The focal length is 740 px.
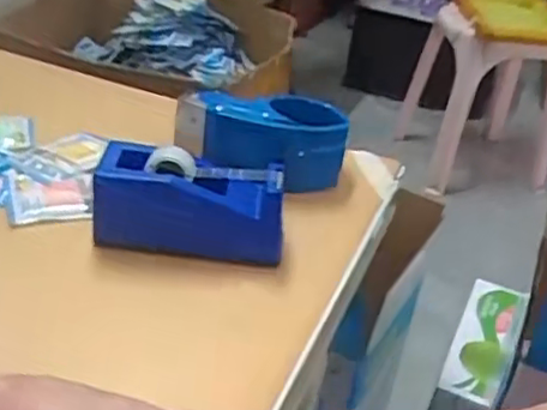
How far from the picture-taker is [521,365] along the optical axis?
604 millimetres

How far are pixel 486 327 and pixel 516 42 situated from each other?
75.4 cm

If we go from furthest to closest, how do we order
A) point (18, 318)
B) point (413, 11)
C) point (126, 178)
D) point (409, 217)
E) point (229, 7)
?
point (413, 11) > point (229, 7) > point (409, 217) > point (18, 318) > point (126, 178)

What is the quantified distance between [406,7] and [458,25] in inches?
20.06

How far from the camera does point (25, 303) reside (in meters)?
0.605

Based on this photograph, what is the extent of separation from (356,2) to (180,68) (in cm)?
79.0

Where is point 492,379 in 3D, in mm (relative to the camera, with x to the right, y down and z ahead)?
(301, 240, 1026)

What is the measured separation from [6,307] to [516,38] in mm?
1372

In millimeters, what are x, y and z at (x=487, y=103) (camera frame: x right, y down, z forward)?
(604, -286, 2105)

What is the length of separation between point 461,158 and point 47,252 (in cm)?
162.8

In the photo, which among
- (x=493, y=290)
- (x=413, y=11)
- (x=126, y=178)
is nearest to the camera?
(x=126, y=178)

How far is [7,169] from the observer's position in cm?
63.6

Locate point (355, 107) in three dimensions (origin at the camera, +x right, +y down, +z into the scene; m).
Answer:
(0.256, -0.305, 2.307)

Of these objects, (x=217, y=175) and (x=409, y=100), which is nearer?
(x=217, y=175)

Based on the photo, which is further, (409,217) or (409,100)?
(409,100)

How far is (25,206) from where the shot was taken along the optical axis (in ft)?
1.964

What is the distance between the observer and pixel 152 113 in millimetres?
846

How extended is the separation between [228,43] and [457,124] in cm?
74.5

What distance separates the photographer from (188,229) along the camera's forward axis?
0.572 m

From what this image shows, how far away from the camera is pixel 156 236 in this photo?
1.891ft

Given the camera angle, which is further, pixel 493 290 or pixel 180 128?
pixel 493 290

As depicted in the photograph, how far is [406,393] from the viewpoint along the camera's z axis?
1342 millimetres

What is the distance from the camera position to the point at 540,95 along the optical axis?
238.3 centimetres
